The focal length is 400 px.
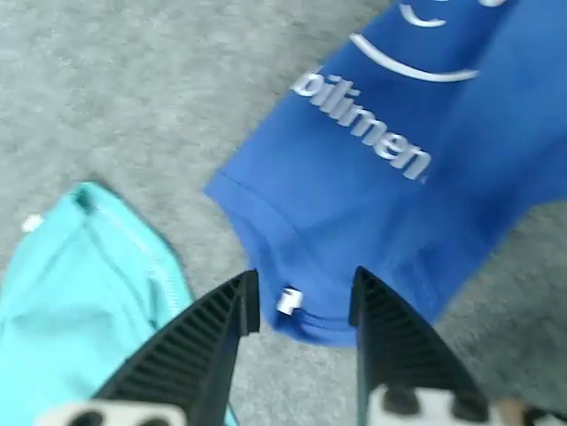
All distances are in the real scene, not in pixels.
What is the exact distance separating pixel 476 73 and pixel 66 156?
212mm

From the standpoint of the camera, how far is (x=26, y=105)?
22.0 cm

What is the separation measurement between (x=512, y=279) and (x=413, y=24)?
0.13 metres

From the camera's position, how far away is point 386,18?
18.4 cm

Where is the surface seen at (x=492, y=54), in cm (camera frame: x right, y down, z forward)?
(9.4, -6.7, 17.6)

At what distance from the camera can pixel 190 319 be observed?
105mm

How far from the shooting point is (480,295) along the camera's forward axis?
203mm

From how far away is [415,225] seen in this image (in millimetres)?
187

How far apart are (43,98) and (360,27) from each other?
0.17 m

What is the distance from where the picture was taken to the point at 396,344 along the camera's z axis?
0.09 metres

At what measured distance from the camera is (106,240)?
0.748 feet

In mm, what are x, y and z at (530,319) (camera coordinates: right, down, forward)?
(125, 54, 199)

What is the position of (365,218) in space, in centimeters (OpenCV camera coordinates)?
(4.2, 0.4, 19.0)

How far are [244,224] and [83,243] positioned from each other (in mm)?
97

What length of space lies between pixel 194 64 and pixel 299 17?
56 millimetres

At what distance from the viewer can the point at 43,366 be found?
0.24 metres

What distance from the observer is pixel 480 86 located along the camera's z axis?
0.18 meters
